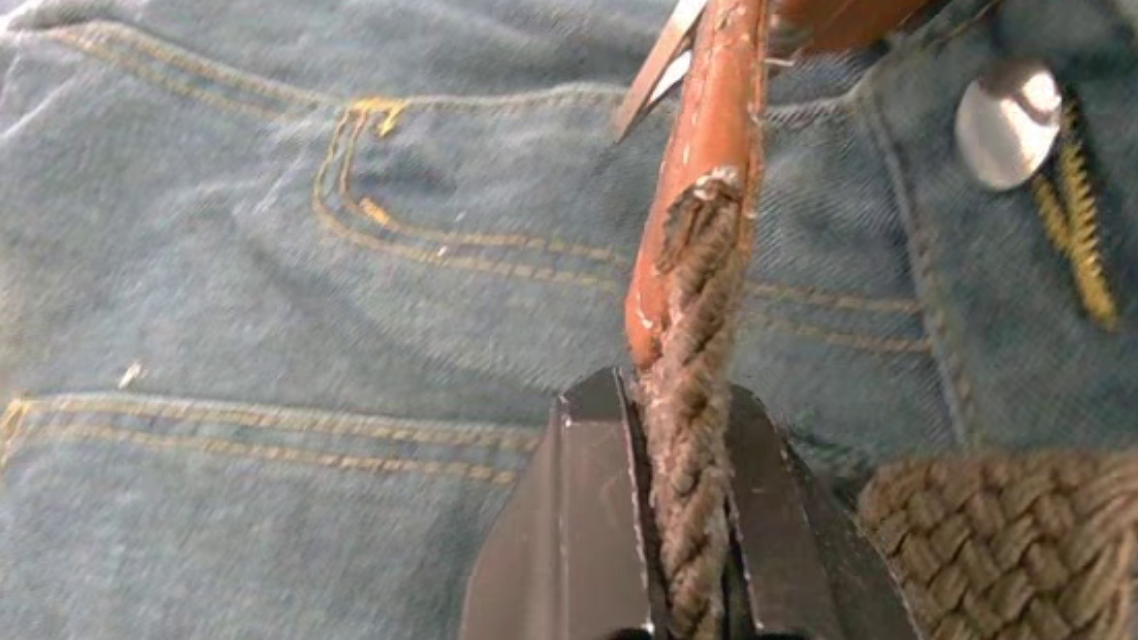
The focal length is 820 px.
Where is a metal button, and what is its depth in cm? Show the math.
Pixel: (1006, 120)
Opposite edges: (955, 126), (1060, 126)
Apparent span = 1060 - 955 = 105 px
Actual span ~ 1.4 cm
Depth = focal length * actual span / apparent span = 820 * 1.4 / 105 = 10.9 cm
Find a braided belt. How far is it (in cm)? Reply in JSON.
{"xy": [690, 325], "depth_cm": 6.8}
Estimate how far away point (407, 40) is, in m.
0.19
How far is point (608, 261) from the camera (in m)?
0.14
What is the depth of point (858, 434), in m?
0.11
